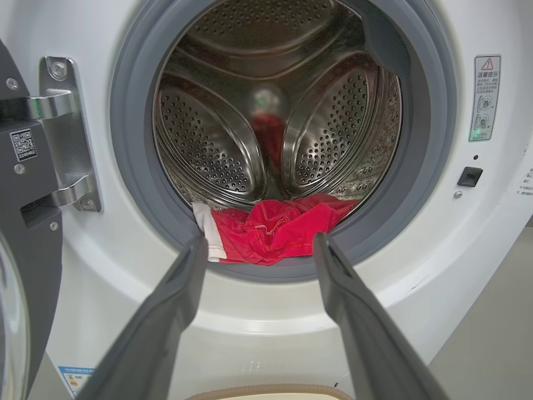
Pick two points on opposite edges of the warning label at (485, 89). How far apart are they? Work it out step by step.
Physical span ≈ 8.1 cm
Edge pixels: (482, 139), (488, 56)
Span in the image = sqrt((488 - 482)^2 + (139 - 56)^2) = 83 px
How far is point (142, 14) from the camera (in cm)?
20.0
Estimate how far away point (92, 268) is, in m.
0.295
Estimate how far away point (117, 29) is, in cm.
20.4
